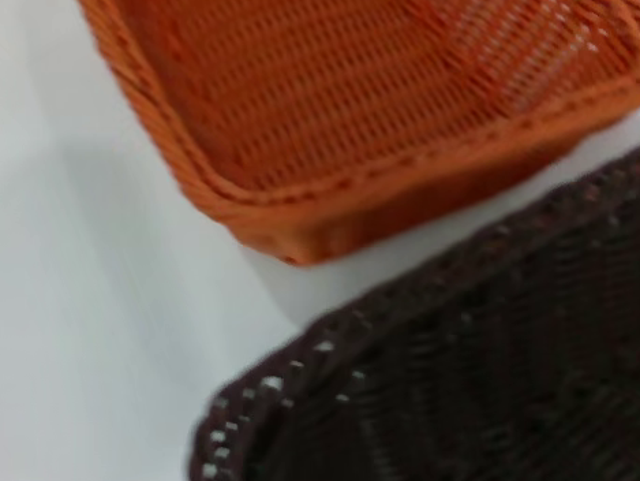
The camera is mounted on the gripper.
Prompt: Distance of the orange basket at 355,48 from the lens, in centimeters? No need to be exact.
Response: It's roughly 43 centimeters from the lens.

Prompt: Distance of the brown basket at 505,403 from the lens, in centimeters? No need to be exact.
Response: It's roughly 31 centimeters from the lens.

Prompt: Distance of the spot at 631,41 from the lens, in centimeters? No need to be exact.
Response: It's roughly 32 centimeters from the lens.

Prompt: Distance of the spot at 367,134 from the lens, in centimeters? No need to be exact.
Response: It's roughly 39 centimeters from the lens.

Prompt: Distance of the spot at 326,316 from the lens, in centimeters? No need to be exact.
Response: It's roughly 26 centimeters from the lens.

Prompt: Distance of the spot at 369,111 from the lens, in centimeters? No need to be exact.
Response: It's roughly 40 centimeters from the lens.

